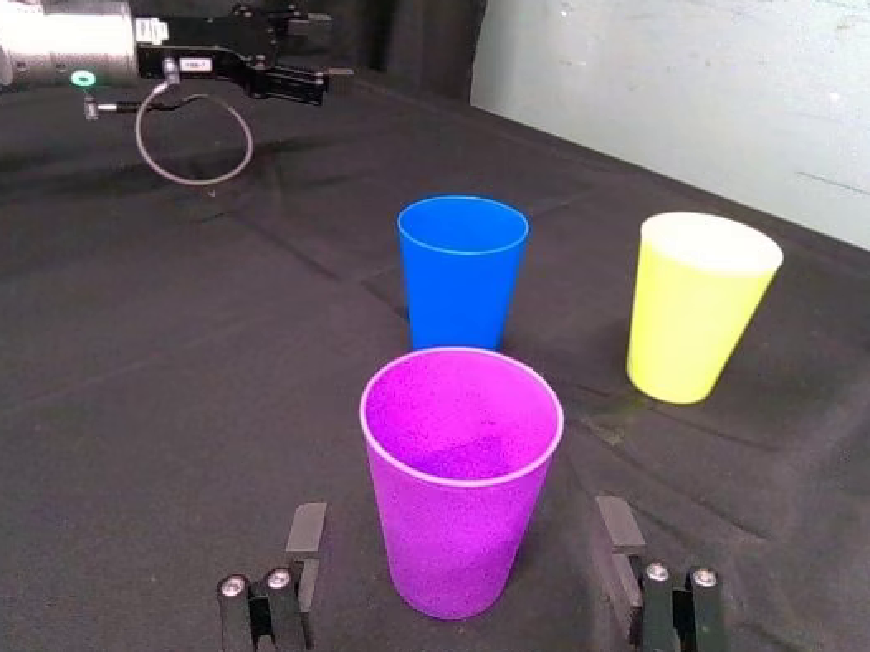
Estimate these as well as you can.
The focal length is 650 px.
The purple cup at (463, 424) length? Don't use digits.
nine centimetres
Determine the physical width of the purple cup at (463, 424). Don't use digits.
five centimetres
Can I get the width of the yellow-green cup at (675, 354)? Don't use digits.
five centimetres
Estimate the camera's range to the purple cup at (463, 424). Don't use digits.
twenty-five centimetres
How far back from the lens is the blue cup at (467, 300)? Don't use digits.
thirty-one centimetres
